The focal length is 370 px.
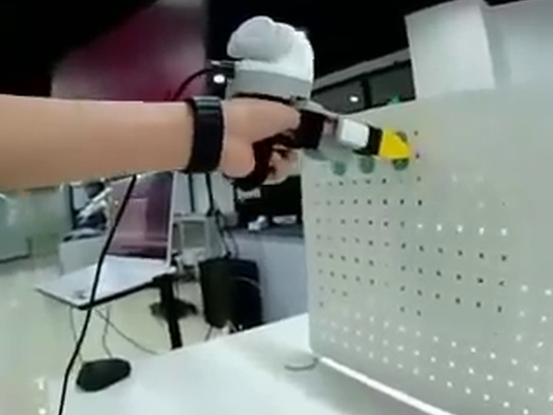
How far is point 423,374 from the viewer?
0.391 metres

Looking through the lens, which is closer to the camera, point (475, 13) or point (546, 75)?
point (546, 75)

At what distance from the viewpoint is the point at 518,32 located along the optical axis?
2.180 meters

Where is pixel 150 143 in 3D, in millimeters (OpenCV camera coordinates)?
(-92, -49, 260)

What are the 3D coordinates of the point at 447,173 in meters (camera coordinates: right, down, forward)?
(0.179, -0.041, 0.360)

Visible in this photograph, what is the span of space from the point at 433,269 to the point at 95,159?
350 millimetres

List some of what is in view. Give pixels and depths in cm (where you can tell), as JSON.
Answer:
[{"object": "black wristband", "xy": [201, 133], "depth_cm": 27.0}, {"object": "thin black cable", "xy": [89, 309]}]

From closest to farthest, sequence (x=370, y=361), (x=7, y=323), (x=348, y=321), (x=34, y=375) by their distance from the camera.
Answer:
1. (x=370, y=361)
2. (x=348, y=321)
3. (x=34, y=375)
4. (x=7, y=323)

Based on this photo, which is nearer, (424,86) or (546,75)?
(546,75)

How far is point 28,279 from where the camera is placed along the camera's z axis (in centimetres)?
448.2

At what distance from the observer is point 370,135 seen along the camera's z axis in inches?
13.40

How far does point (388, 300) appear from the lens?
17.26 inches

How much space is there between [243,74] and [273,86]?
0.091ft

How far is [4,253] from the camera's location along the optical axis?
15.691ft

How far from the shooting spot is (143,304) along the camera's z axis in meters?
3.675

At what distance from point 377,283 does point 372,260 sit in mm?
30

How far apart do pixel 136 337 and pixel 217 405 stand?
2.634 metres

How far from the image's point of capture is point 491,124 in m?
0.312
